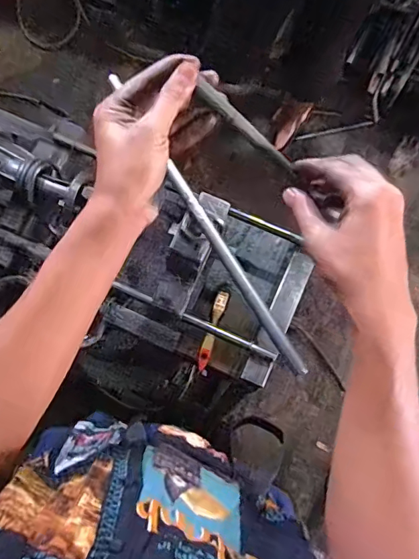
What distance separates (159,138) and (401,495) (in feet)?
1.06

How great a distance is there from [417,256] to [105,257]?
60.58 inches

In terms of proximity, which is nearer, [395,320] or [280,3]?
[395,320]

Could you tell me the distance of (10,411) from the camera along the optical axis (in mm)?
364

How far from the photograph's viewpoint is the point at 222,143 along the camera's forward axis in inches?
61.42

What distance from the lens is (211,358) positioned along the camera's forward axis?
83.0cm

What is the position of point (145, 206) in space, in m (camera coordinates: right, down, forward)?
(-0.051, -0.057, 0.371)

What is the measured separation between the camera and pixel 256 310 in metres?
0.60

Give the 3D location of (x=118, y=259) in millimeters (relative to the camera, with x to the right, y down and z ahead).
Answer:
(-74, -16, 376)

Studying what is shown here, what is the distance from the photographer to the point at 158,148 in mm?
357

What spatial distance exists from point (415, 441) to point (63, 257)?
0.991 ft

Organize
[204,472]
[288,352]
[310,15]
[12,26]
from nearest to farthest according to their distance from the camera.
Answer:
[204,472], [288,352], [310,15], [12,26]

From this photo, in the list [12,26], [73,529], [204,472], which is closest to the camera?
[73,529]

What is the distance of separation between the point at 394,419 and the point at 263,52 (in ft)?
4.82

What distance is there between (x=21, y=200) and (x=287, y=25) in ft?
3.69

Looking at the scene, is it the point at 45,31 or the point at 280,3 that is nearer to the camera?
the point at 280,3

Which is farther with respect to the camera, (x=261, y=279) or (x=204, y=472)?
(x=261, y=279)

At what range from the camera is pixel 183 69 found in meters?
0.36

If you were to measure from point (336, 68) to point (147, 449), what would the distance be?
1481mm

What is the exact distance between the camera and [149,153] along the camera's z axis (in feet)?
1.16

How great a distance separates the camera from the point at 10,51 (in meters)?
1.70

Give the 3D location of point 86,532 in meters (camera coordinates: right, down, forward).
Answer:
(-0.082, 0.169, 0.304)

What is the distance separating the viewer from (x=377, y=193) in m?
0.36
